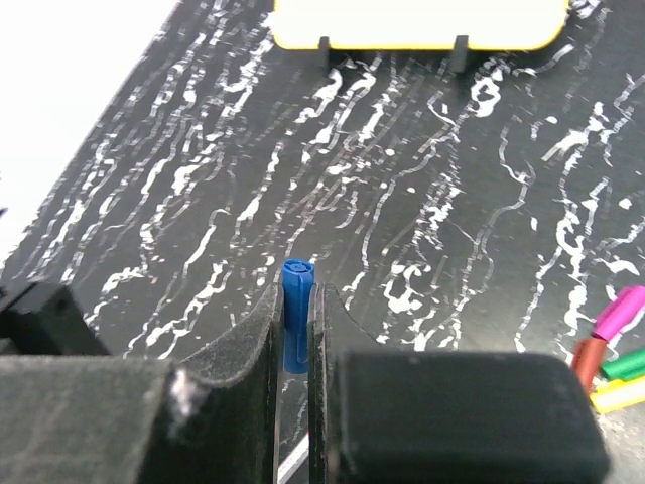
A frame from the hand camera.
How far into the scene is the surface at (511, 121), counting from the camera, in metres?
Relative to the camera, the surface at (511, 121) sits at a depth of 0.337 meters.
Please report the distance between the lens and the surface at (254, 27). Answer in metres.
The z-distance from the camera to the surface at (254, 27) is 0.551 meters.
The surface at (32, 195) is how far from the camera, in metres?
The depth of the surface at (32, 195) is 0.608 meters.
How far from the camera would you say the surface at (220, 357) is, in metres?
In camera coordinates, the surface at (220, 357) has a depth of 0.078 meters.
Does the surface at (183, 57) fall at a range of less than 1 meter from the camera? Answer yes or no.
yes
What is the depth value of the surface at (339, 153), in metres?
Along the camera's viewing axis, the surface at (339, 153) is 0.399 meters out.
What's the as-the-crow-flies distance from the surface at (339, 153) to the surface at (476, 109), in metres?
The distance from the surface at (339, 153) to the surface at (476, 109) is 0.133 meters.
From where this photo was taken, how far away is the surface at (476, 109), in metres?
The surface at (476, 109) sits 0.356 meters from the camera.
